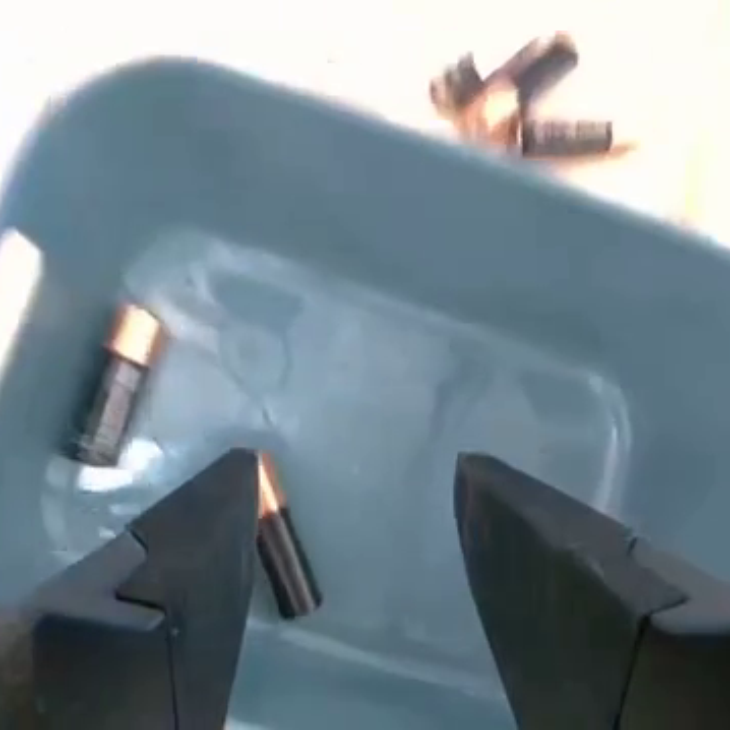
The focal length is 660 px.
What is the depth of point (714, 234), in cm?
25.3
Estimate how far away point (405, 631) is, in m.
0.212
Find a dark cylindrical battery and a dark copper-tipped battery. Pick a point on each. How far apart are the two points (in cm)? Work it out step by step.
Dark cylindrical battery: at (550, 139), depth ≈ 24.8 cm
Dark copper-tipped battery: at (98, 426), depth ≈ 20.5 cm
Difference in the image plane ≈ 18.9 cm
Depth difference = 24.8 − 20.5 = 4.3 cm
Distance = √(difference in the image plane² + depth difference²) = √(18.9² + 4.3²) = 19.4 cm
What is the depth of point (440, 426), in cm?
22.5
